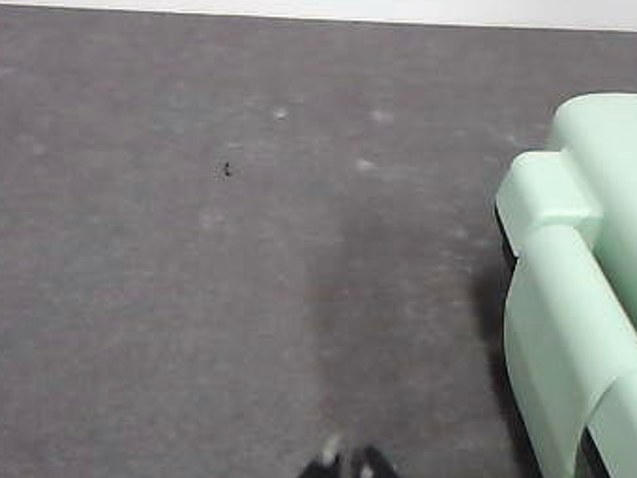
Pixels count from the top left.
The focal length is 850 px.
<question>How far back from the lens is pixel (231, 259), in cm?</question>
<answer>It's roughly 38 cm from the lens.</answer>
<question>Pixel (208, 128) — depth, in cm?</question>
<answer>About 50 cm from the camera.</answer>
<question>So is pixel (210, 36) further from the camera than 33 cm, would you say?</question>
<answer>Yes</answer>
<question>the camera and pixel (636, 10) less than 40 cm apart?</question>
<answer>No</answer>
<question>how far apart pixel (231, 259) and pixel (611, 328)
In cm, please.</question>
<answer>About 20 cm, straight-line.</answer>
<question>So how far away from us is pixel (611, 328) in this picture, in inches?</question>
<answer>Looks like 9 in.</answer>
